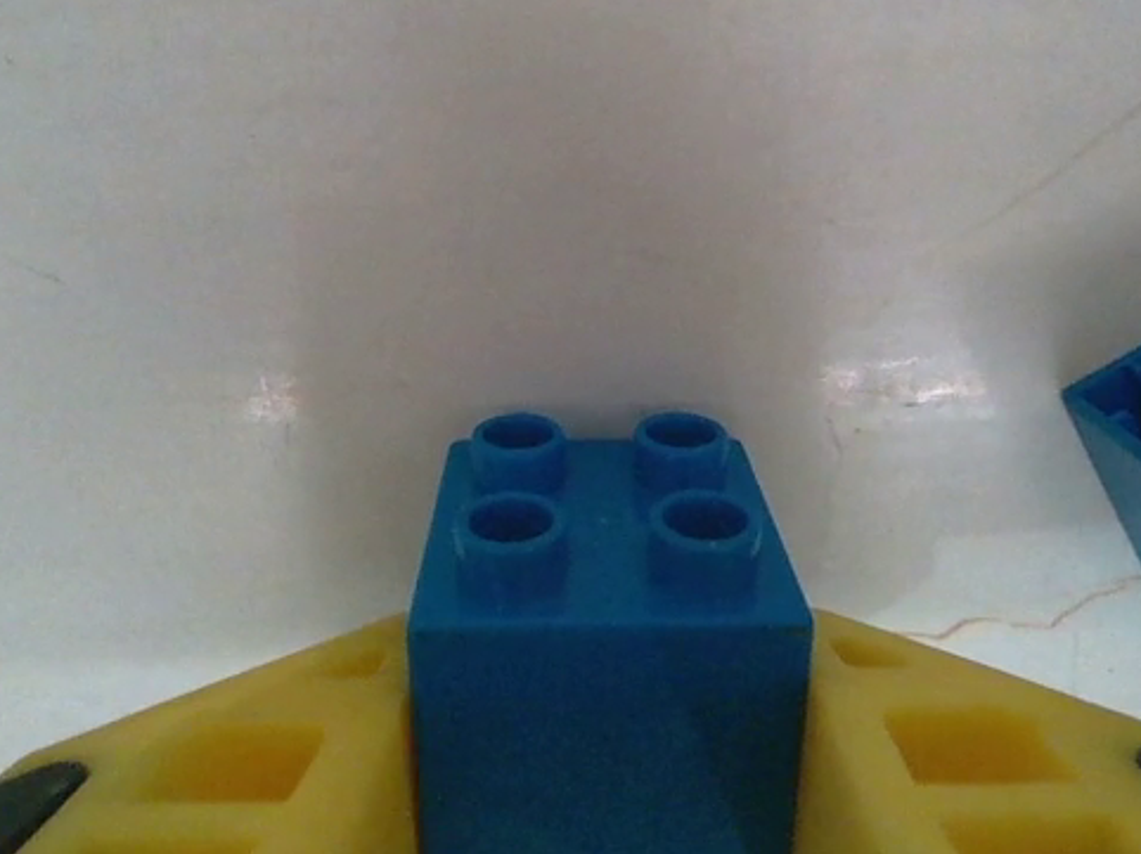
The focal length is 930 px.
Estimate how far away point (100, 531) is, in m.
0.101
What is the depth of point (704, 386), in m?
0.099
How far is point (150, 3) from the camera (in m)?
0.084
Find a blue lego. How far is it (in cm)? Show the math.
Pixel: (607, 632)
Opposite edges: (408, 647), (810, 647)
Apparent size = 810 - 408 = 402 px
Physical size ~ 3.2 cm
Depth = focal length * physical size / apparent size = 930 * 3.2 / 402 = 7.4 cm
